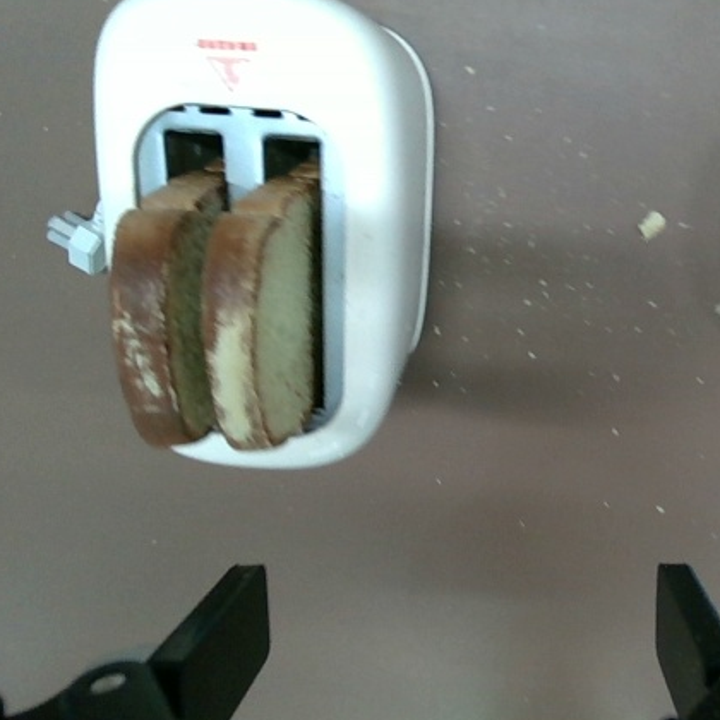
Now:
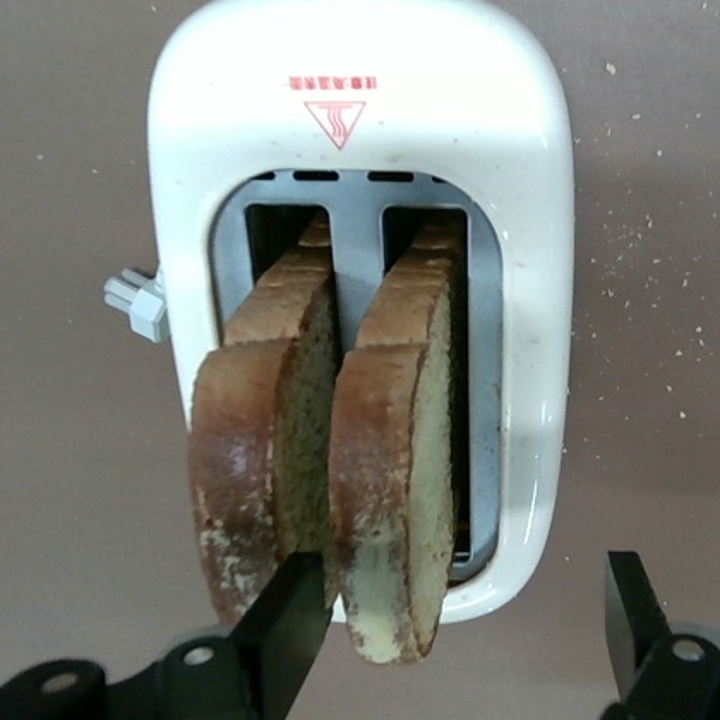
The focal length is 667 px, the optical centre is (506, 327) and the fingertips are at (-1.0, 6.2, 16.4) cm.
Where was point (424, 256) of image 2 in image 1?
[295, 178]
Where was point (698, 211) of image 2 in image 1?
[540, 186]
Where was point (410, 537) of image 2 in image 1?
[258, 337]
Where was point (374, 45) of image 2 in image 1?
[257, 22]
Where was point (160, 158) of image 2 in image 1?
[100, 96]
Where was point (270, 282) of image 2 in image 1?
[178, 181]
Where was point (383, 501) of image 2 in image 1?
[236, 301]
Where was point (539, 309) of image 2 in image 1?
[371, 212]
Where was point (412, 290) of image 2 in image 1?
[277, 189]
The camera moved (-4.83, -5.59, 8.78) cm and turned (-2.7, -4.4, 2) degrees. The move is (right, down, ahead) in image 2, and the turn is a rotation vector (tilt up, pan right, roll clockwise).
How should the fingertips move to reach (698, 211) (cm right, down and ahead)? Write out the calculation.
In image 1: (540, 186)
Lens distortion: small
Without the rotation = (540, 186) rotated by (2.7, 4.4, -2) degrees = (587, 150)
Parallax in x = 587 - 698 = -111 px
Pixels from centre = 587 - 506 = 81 px
Depth = (focal length · move right - pixels from centre · move ahead) / parallax = (667 · (-4.83) - 81 · 8.78) / (-111) = (-3221.61 - 711.18) / (-111) = -3932.79 / (-111) = 35.4 cm
Right of the camera = (x - centre x) · depth / focal length = (698 - 506) · 35.4 / 667 = 10.2 cm
Down from the camera = (y - centre y) · depth / focal length = (211 - 327) · 35.4 / 667 = -6.2 cm
From the fingertips = (right, down, depth) - fingertips = (10.2, -6.2, 35.4) - (-1.0, 6.2, 16.4) = (11.2, -12.4, 19.0) cm
Between the fingers? no
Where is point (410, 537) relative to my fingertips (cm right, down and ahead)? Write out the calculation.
In image 1: (258, 337)
Lens distortion: small
Without the rotation = (258, 337) rotated by (2.7, 4.4, -2) degrees = (315, 313)
Parallax in y = 313 - 537 = -224 px
Pixels from centre = 313 - 327 = -14 px
Depth = (focal length · move down - pixels from centre · move ahead) / parallax = (667 · (-5.59) - (-14) · 8.78) / (-224) = (-3728.53 - (-122.92)) / (-224) = -3605.61 / (-224) = 16.1 cm
Right of the camera = (x - centre x) · depth / focal length = (410 - 506) · 16.1 / 667 = -2.3 cm
Down from the camera = (y - centre y) · depth / focal length = (537 - 327) · 16.1 / 667 = 5.1 cm
From the fingertips = (right, down, depth) - fingertips = (-2.3, 5.1, 16.1) - (-1.0, 6.2, 16.4) = (-1.3, -1.1, -0.3) cm
Between the fingers? maybe
